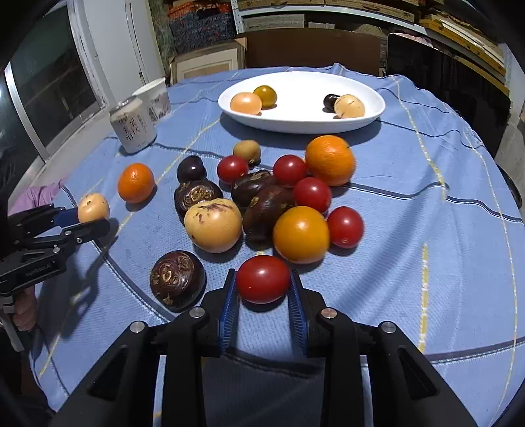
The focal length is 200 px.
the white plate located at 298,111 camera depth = 263 millimetres.
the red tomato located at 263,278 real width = 31 millimetres.
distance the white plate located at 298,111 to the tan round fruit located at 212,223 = 230 millimetres.
